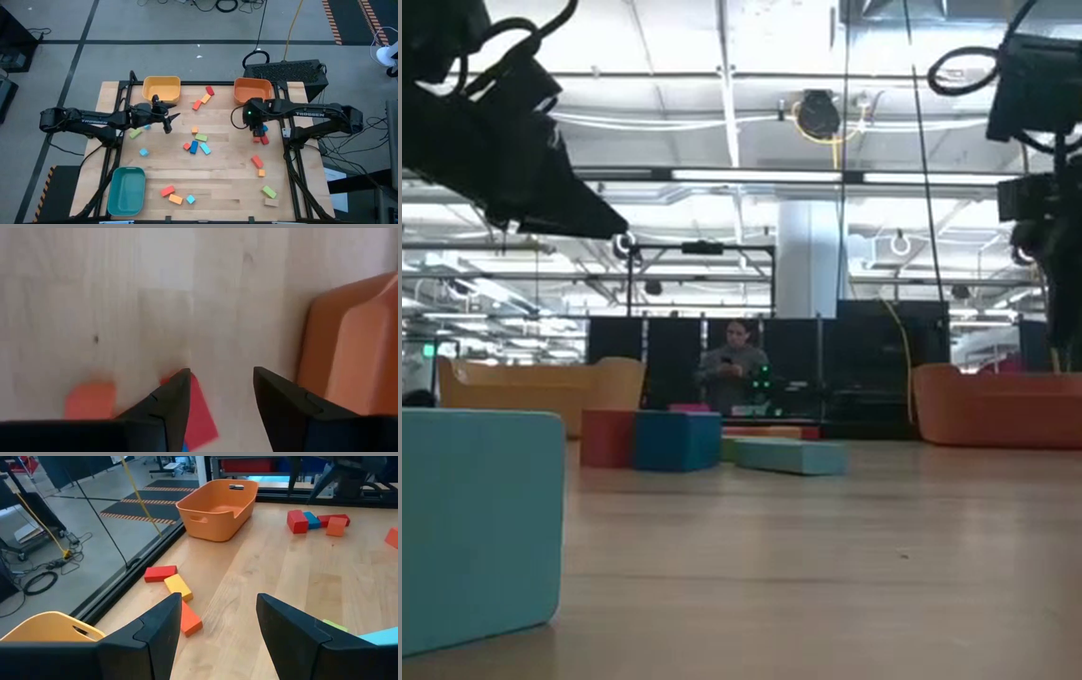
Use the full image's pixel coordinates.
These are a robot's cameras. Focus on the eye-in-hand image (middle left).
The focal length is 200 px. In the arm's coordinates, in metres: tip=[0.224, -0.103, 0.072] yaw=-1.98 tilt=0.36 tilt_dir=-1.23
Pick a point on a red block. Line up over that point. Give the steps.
Red block: at (200, 415)
Spot straight below the gripper: (187, 351)
Error right in the image ≈ 0.004 m
Error up in the image ≈ -0.050 m
Image right, in the arm's axes = (cos(yaw), sin(yaw)) = (cos(-1.98), sin(-1.98)) = (-0.398, -0.917)
Image up, in the arm's axes = (-sin(yaw), cos(yaw)) = (0.917, -0.398)
Move = error right × image right + error up × image up = 0.004 × (-0.398, -0.917) + (-0.050) × (0.917, -0.398) = (-0.047, 0.016) m
Goal = tip + move = (0.224, -0.103) + (-0.047, 0.016) = (0.177, -0.087) m
Distance to move = √((-0.047)² + 0.016²) = 0.050 m
Lined up before the move (within 0.02 m)? 0.050 ≥ 0.02, so no
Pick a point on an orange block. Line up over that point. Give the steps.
Orange block: at (89, 400)
Spot straight below the gripper: (187, 351)
Error right in the image ≈ -0.078 m
Error up in the image ≈ -0.027 m
Image right, in the arm's axes = (cos(yaw), sin(yaw)) = (cos(-1.98), sin(-1.98)) = (-0.398, -0.917)
Image up, in the arm's axes = (-sin(yaw), cos(yaw)) = (0.917, -0.398)
Move = error right × image right + error up × image up = -0.078 × (-0.398, -0.917) + (-0.027) × (0.917, -0.398) = (0.006, 0.082) m
Goal = tip + move = (0.224, -0.103) + (0.006, 0.082) = (0.230, -0.021) m
Distance to move = √(0.006² + 0.082²) = 0.082 m
Lined up before the move (within 0.02 m)? 0.082 ≥ 0.02, so no
